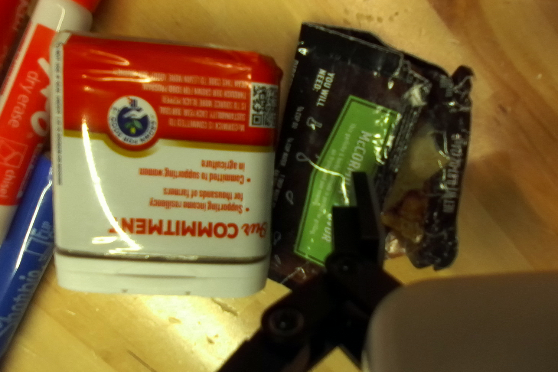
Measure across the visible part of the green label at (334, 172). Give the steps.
True size ~ 6.2 cm
Opposite edges: (296, 239), (375, 104)
Apparent size = sqrt((375 - 296)**2 + (239 - 104)**2) = 156 px
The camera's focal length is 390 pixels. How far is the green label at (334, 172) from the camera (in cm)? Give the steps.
Distance = focal length * true size / apparent size = 390 * 6.2 / 156 = 15.5 cm
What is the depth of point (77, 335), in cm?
17.7
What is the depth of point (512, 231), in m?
0.185
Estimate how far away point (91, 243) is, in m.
0.126
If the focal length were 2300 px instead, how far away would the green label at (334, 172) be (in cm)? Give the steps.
Distance = focal length * true size / apparent size = 2300 * 6.2 / 156 = 91.4 cm
